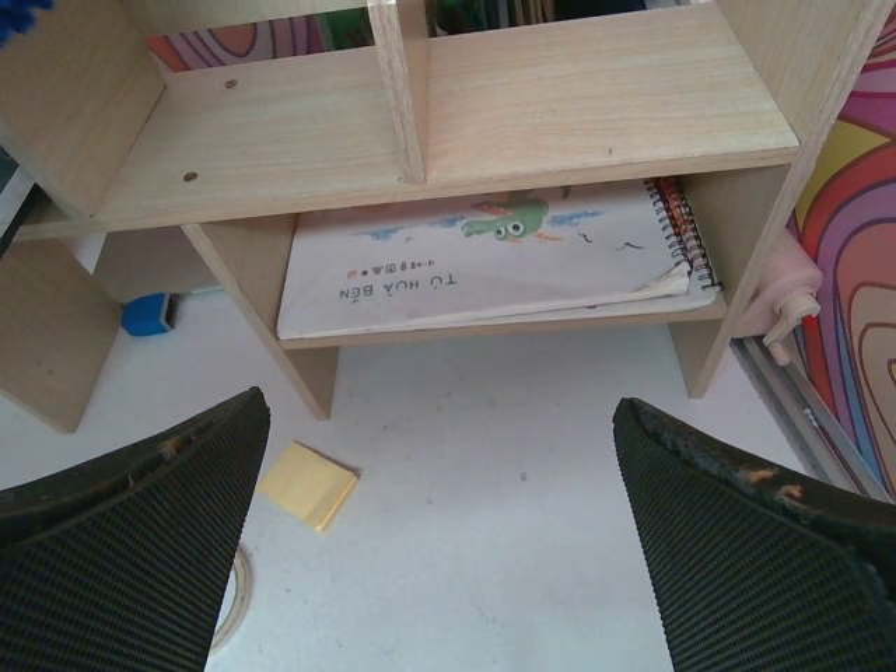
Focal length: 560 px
Euclidean distance, fingertips → the yellow note at (307, 483) (m)?
Answer: 0.345 metres
How far should you strafe to line up with the spiral notebook at (476, 258) (m)?
Answer: right: 0.021 metres
Tool tip moves 0.3 metres along its heading. Still short of the spiral notebook at (476, 258) afterwards?
Answer: no
